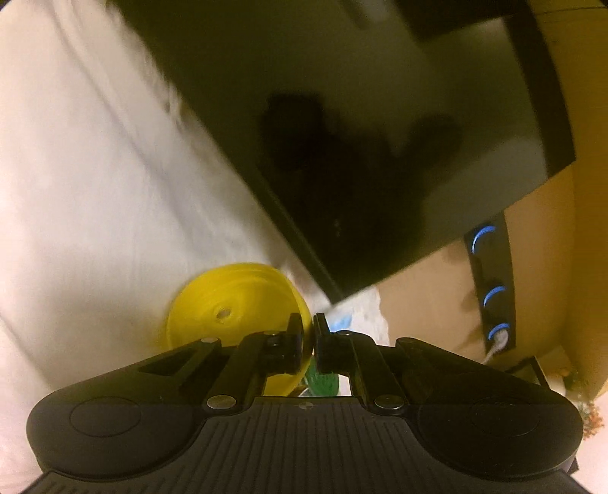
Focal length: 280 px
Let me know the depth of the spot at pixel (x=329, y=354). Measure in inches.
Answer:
4.2
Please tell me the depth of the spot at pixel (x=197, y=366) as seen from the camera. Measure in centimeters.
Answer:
7.3
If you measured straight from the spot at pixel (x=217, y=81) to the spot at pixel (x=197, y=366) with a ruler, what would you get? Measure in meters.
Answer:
0.284
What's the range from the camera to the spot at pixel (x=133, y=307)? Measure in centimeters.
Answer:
20.0
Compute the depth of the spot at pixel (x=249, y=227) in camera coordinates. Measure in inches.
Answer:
15.5
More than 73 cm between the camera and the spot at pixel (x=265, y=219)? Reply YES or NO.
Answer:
NO.
